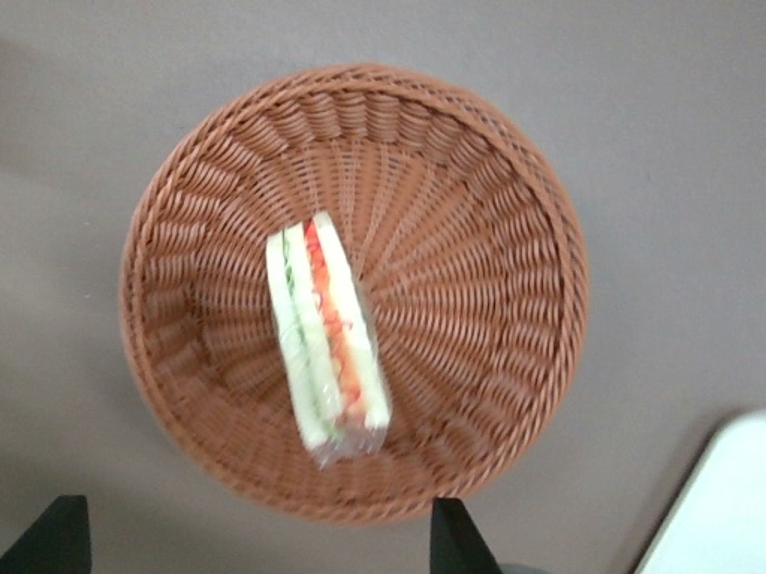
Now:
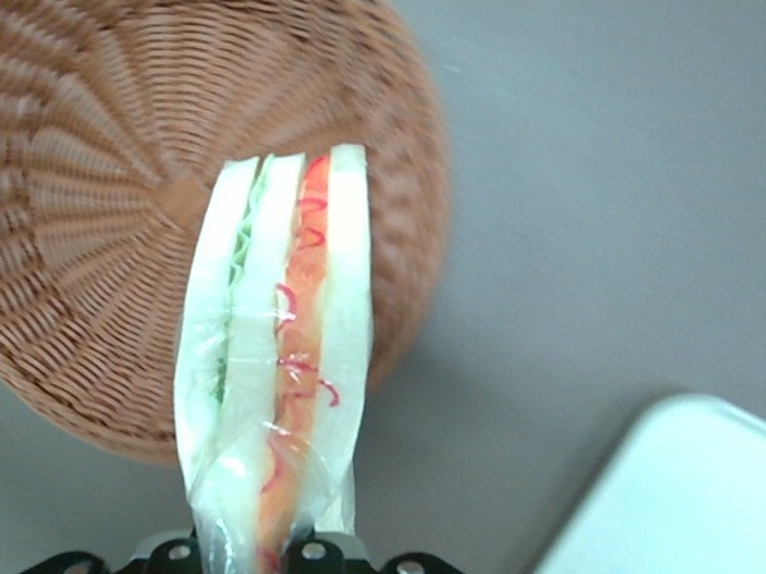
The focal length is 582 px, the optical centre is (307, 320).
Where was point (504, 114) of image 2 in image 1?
[598, 211]
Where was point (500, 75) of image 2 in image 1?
[593, 181]
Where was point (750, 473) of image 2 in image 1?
out of view
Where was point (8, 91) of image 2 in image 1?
[187, 223]
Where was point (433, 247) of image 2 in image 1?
[577, 331]
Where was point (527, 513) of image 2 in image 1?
[630, 517]
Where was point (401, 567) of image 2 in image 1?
on the gripper
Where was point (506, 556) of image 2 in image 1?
[616, 553]
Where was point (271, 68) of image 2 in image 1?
[414, 188]
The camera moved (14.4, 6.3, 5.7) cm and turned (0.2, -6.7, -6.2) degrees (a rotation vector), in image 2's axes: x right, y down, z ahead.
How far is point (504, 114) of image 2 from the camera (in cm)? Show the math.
In image 1: (598, 211)
Lens distortion: small
Without the rotation = (598, 211) rotated by (-0.2, 6.7, 6.2) degrees = (700, 244)
Parallax in x = 700 − 504 = 196 px
Pixels from centre = 700 − 307 = 393 px
Depth = (focal length × move right − pixels from centre × move ahead) / parallax = (582 × 14.4 − 393 × 5.7) / 196 = (8380.8 − 2240.1) / 196 = 6140.7 / 196 = 31.3 cm
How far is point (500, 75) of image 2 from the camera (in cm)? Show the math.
In image 1: (593, 181)
Lens distortion: small
Without the rotation = (593, 181) rotated by (-0.2, 6.7, 6.2) degrees = (697, 211)
Parallax in x = 697 − 500 = 197 px
Pixels from centre = 697 − 307 = 390 px
Depth = (focal length × move right − pixels from centre × move ahead) / parallax = (582 × 14.4 − 390 × 5.7) / 197 = (8380.8 − 2223) / 197 = 6157.8 / 197 = 31.3 cm
